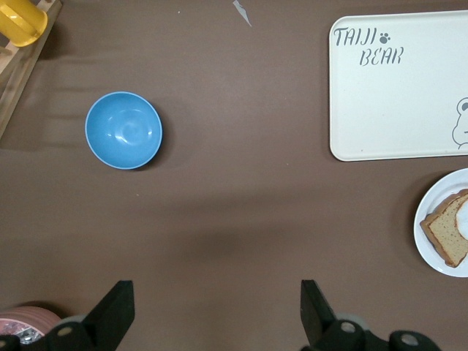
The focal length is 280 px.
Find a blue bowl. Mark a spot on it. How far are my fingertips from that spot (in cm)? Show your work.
Where the fingertips would meet: at (218, 285), depth ≈ 16.4 cm
Blue bowl: at (122, 127), depth ≈ 52.9 cm
Ahead = object depth - fingertip depth = 52.9 - 16.4 = 36.5 cm
Right of the fingertips ≈ -20.3 cm
Down from the fingertips ≈ -15.8 cm
Straight-line distance = sqrt(ahead^2 + right^2 + down^2) = sqrt(36.5^2 + (-20.3)^2 + (-15.8)^2) = 44.7 cm
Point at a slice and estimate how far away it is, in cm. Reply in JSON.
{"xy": [439, 226], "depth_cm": 54.0}
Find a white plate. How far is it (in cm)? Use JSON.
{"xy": [452, 183], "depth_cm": 54.9}
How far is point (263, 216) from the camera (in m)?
0.567
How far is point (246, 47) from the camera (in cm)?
52.5
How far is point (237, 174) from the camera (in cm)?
55.6
